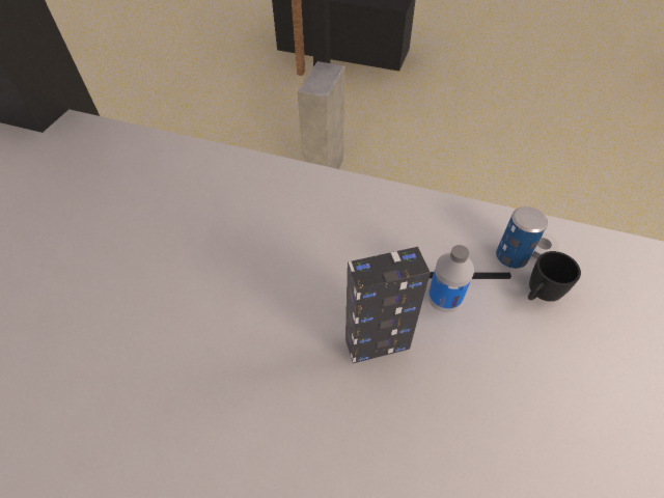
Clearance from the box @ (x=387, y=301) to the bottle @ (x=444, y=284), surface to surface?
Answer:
7.8 cm.
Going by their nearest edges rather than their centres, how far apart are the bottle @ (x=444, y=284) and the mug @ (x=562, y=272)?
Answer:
11.4 cm.
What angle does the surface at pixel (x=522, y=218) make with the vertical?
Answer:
89 deg.
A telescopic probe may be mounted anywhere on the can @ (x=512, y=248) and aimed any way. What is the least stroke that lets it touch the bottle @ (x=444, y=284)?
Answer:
11.7 cm.
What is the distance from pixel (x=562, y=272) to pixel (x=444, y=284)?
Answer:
26.9 cm.
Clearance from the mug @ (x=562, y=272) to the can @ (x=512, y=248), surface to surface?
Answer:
1.9 cm.
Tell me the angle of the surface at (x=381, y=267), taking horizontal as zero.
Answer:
0 deg.
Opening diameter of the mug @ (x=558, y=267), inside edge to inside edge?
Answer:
7.0 cm.
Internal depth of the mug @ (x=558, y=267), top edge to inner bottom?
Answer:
6.2 cm.
